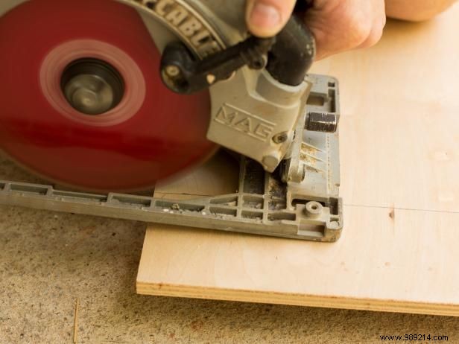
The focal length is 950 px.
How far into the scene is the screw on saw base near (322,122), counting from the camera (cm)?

85.6 centimetres

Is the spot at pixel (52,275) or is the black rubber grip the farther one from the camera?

the spot at pixel (52,275)

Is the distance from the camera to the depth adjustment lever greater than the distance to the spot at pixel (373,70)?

no

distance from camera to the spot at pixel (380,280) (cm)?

81.4 centimetres

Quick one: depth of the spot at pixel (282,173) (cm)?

84.1 centimetres

